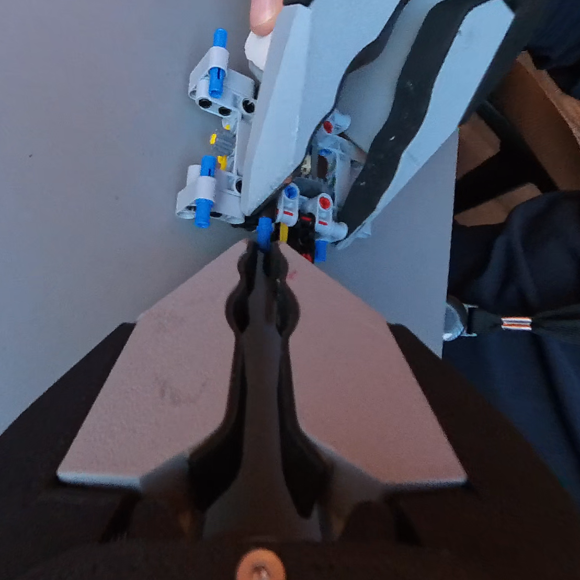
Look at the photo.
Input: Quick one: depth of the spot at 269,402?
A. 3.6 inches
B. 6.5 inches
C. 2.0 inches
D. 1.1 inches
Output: B
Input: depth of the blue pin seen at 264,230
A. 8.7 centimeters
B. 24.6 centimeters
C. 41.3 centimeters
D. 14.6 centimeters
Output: D
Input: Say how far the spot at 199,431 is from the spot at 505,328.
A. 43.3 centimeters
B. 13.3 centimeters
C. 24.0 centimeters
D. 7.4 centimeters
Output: C
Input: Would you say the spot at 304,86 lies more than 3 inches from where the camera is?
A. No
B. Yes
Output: B
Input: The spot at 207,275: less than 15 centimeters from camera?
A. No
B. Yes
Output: B
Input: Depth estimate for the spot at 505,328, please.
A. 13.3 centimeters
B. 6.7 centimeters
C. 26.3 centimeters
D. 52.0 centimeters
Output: C
